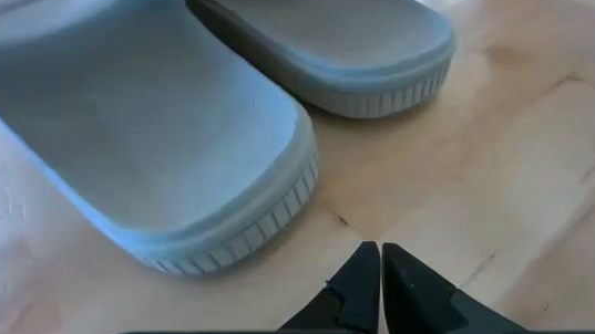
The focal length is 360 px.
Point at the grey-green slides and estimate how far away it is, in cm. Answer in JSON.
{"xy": [202, 158], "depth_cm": 12.7}
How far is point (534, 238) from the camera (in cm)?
14.1
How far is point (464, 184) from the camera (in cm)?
15.5
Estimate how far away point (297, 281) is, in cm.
12.7
